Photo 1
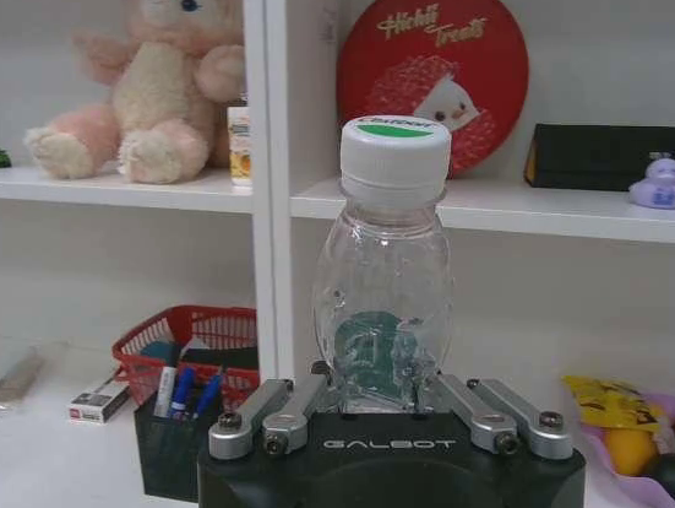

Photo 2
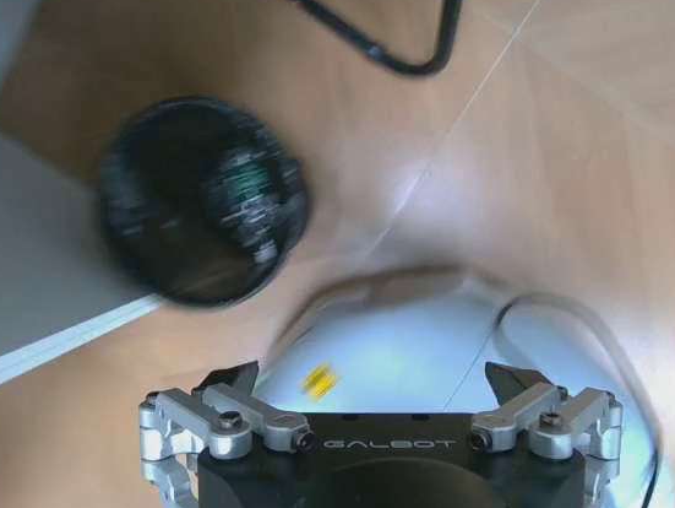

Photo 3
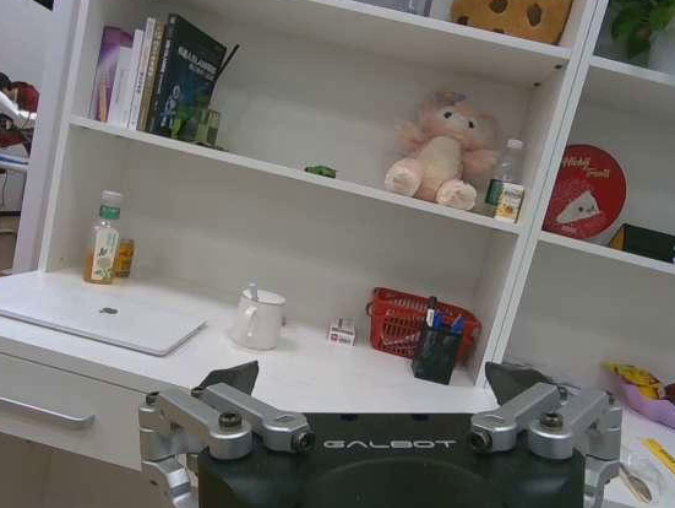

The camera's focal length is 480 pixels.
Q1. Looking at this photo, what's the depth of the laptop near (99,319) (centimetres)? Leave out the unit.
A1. 83.5

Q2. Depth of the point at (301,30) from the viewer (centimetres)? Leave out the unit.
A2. 114.2

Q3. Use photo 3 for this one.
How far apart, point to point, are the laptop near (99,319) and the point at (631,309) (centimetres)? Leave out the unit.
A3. 120.6

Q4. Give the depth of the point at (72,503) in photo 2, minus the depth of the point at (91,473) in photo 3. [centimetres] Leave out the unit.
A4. -40.7

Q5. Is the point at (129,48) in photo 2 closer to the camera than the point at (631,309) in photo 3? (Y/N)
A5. Y

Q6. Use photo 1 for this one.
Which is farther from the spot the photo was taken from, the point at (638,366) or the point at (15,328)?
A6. point at (15,328)

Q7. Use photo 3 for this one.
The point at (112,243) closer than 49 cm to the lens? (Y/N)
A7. N

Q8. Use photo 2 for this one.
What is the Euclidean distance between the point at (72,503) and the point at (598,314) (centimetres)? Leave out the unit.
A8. 100.1

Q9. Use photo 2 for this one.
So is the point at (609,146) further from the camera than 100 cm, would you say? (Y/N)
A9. N

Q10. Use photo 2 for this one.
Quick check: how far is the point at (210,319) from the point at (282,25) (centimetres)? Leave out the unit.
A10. 48.9

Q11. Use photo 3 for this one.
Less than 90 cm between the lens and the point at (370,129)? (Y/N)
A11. N

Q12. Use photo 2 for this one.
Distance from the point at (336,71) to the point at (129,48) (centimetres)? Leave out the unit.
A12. 33.4

